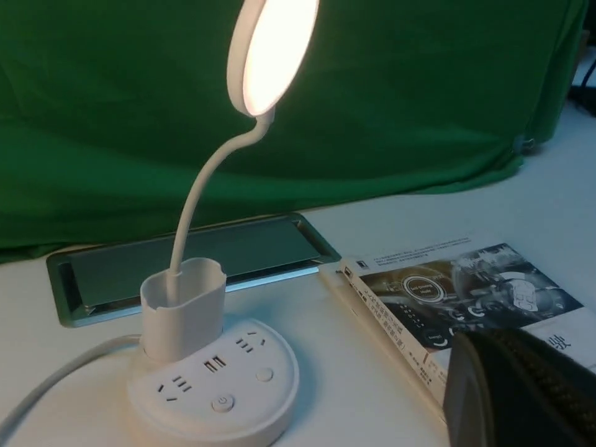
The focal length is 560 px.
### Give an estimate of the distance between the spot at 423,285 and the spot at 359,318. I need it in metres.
0.068

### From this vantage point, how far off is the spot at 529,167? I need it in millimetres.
793

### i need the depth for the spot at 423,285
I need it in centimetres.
53.0

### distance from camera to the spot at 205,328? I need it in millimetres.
434

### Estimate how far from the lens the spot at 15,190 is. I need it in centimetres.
53.0

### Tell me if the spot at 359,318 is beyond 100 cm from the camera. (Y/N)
N

